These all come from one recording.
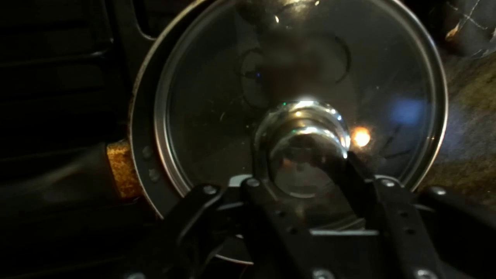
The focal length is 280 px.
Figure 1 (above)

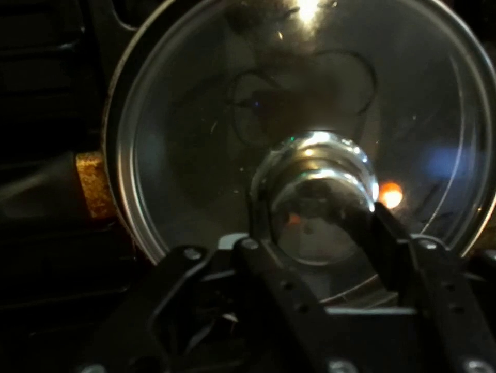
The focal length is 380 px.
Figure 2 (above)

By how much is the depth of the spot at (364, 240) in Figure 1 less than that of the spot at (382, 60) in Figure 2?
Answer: 8.1cm
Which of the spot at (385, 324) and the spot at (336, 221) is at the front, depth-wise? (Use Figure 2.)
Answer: The spot at (385, 324)
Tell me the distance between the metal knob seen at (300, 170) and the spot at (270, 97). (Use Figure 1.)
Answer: 4.8cm
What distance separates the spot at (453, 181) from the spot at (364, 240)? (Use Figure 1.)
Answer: 34.5cm
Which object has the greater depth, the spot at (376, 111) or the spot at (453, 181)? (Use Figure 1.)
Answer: The spot at (453, 181)
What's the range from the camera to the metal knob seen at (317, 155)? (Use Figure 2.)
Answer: 16.8cm
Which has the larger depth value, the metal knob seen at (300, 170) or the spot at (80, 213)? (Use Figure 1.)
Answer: The spot at (80, 213)
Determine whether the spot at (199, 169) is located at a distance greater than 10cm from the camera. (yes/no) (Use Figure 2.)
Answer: Yes
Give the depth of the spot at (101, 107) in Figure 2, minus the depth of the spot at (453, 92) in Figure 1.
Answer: -6.6cm
